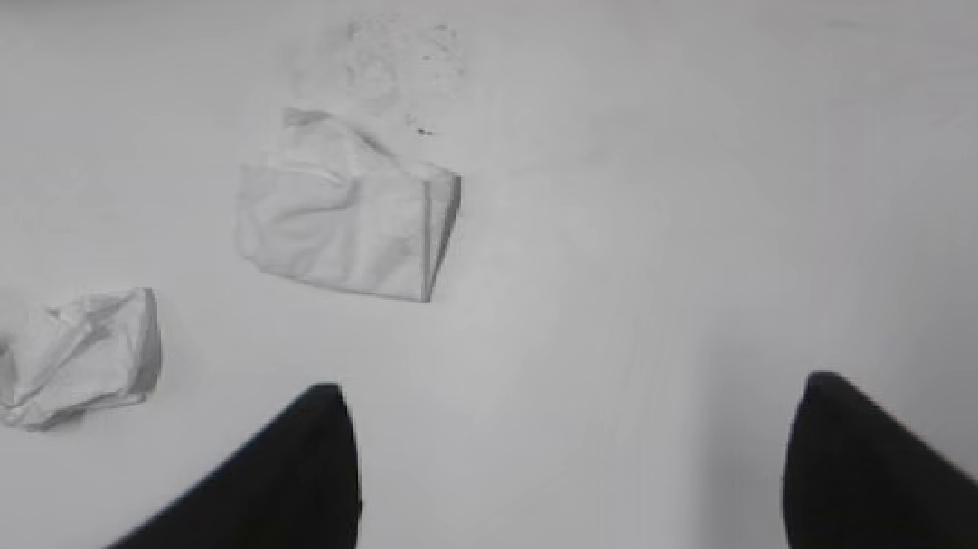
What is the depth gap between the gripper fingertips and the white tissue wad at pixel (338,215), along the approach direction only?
17.2 cm.

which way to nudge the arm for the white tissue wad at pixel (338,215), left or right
The white tissue wad at pixel (338,215)? left.

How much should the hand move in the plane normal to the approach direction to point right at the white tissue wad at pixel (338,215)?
The gripper should go 7.3 cm left and 3.0 cm down.

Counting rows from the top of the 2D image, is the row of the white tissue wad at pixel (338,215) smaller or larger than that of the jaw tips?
The row number is smaller for the white tissue wad at pixel (338,215).

